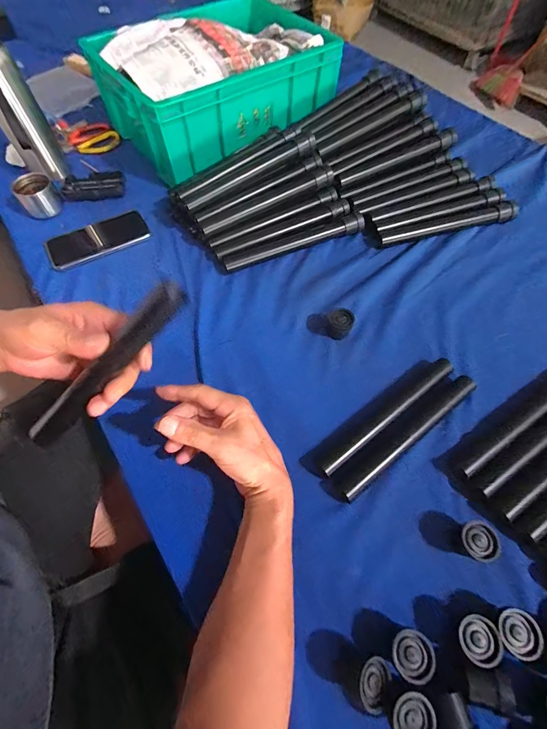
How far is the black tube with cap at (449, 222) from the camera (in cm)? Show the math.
Edge pixels: (380, 245), (517, 208)
Physical size across the view ≈ 24.1 cm
Size in the image = sqrt((517 - 380)^2 + (245 - 208)^2) = 142 px
Focal length ≈ 330 px
Depth = focal length * physical size / size in the image = 330 * 24.1 / 142 = 56.0 cm
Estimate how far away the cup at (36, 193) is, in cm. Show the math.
Edge pixels: (22, 175), (53, 217)
Physical size across the view ≈ 9.3 cm
Size in the image = sqrt((53 - 22)^2 + (217 - 175)^2) = 52 px
Depth = focal length * physical size / size in the image = 330 * 9.3 / 52 = 59.0 cm
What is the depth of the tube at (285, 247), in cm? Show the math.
Edge pixels: (223, 266), (364, 220)
Physical size across the view ≈ 24.4 cm
Size in the image = sqrt((364 - 223)^2 + (266 - 220)^2) = 148 px
Depth = focal length * physical size / size in the image = 330 * 24.4 / 148 = 54.4 cm
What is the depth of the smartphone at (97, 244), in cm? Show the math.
Edge pixels: (48, 257), (145, 222)
Physical size across the view ≈ 17.6 cm
Size in the image = sqrt((145 - 48)^2 + (257 - 222)^2) = 103 px
Depth = focal length * physical size / size in the image = 330 * 17.6 / 103 = 56.4 cm
